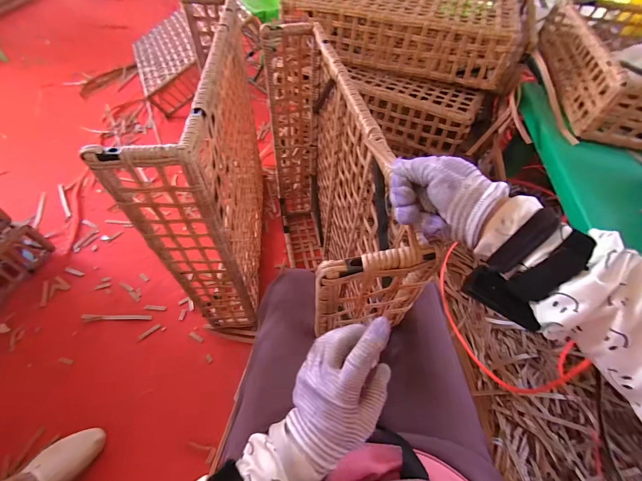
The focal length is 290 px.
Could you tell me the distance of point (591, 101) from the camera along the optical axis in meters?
0.668

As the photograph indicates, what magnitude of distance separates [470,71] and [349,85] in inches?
19.06

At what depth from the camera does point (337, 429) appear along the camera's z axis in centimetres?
24.1

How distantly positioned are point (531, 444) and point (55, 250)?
1.500 m

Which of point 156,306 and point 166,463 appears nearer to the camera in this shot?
point 166,463

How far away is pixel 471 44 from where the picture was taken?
0.726m

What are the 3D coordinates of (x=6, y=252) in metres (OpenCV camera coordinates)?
(-0.924, 0.037, 0.842)

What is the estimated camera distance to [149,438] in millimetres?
724

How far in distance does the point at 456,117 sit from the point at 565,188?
12.14 inches

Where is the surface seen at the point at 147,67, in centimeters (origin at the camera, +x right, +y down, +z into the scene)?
(-88.7, -88.3, 146.2)

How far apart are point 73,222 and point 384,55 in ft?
3.925

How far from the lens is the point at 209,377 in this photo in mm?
817

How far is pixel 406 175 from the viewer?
0.282m

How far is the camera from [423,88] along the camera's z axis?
847 mm

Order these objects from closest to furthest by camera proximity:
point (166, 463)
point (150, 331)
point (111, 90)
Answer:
point (166, 463)
point (150, 331)
point (111, 90)

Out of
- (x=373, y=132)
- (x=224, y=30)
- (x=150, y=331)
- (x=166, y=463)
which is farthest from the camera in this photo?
(x=150, y=331)

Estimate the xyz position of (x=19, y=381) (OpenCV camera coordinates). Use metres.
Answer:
(-0.839, 0.391, 0.796)

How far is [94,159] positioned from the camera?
1.162 feet

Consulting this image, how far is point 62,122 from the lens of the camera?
136.0cm

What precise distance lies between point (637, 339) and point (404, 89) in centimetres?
81.7

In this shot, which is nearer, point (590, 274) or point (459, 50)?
point (590, 274)

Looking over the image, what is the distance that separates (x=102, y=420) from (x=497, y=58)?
1339 millimetres
